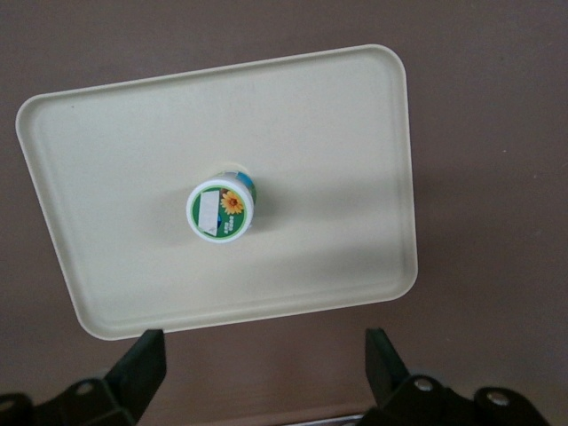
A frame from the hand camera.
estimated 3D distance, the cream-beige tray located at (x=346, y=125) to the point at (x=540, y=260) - 277 mm.
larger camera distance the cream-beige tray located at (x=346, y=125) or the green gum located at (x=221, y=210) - The cream-beige tray.
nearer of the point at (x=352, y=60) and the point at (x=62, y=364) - The point at (x=352, y=60).
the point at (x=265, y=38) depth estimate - 330 mm.
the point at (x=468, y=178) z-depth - 367 mm.
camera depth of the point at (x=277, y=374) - 416 mm.
